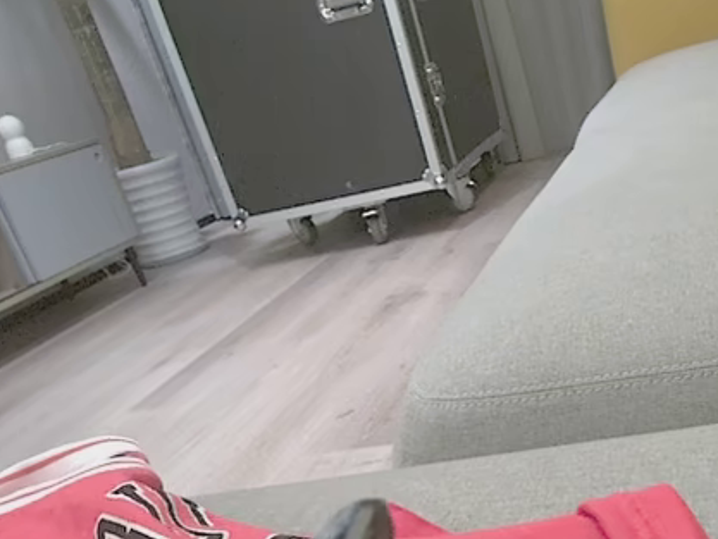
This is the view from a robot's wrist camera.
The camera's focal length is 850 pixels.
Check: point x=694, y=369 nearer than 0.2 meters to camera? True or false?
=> false
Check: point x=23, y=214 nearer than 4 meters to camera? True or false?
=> true
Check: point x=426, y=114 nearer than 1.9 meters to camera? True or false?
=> false
